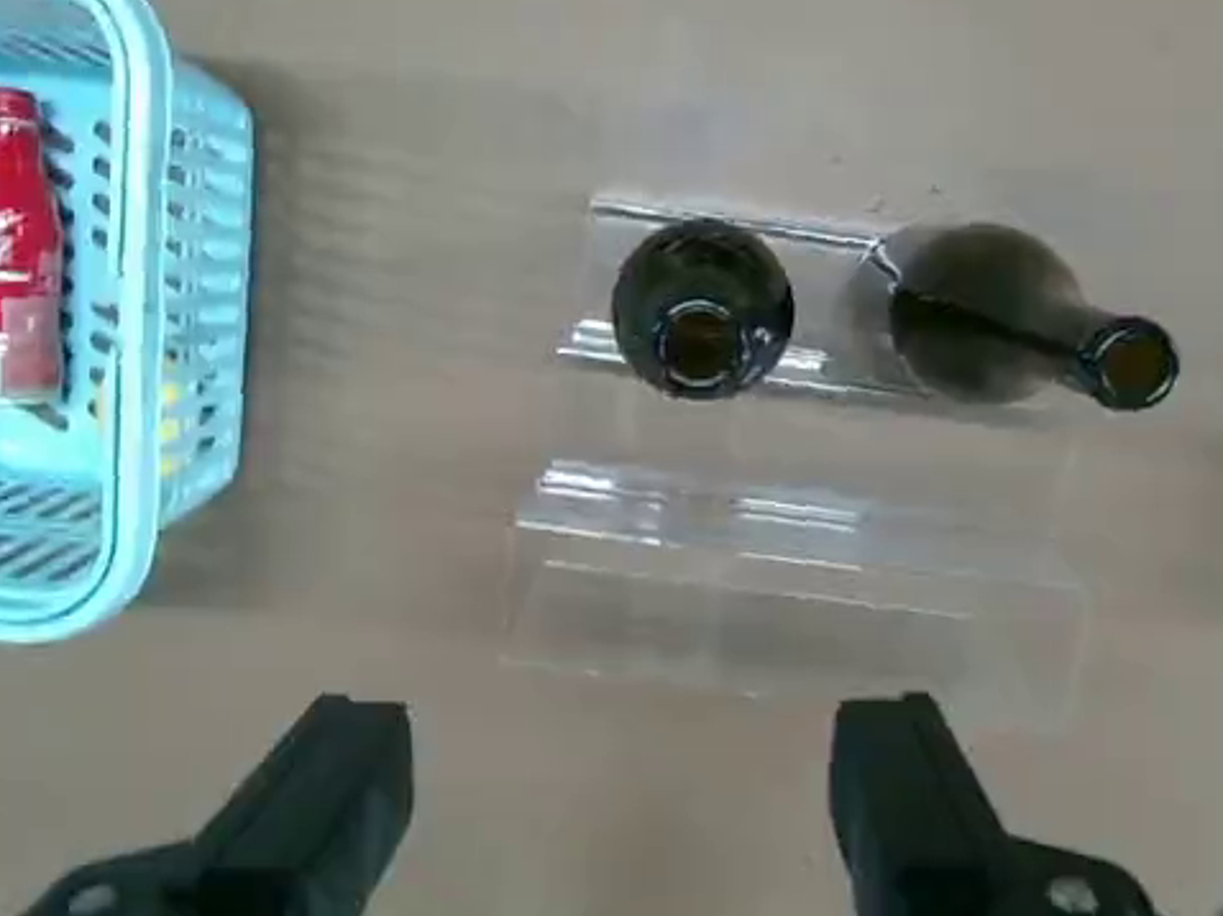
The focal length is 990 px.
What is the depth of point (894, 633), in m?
0.642
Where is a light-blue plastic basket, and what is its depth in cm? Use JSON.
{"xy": [14, 520], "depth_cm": 56.4}
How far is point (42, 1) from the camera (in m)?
0.481
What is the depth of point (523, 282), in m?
0.615
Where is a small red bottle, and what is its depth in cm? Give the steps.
Position in the image: (8, 254)
Opposite edges: (10, 88), (10, 402)
Size in the image = 402 - 88 = 314 px
Real size ≈ 18.5 cm
Depth = focal length × real size / size in the image = 990 × 18.5 / 314 = 58.3 cm
